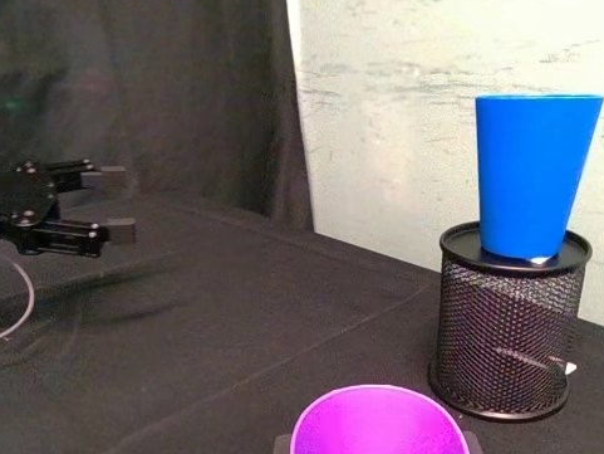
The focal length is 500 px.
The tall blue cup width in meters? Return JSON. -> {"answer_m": 0.050}
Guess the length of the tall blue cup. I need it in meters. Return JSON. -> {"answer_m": 0.082}
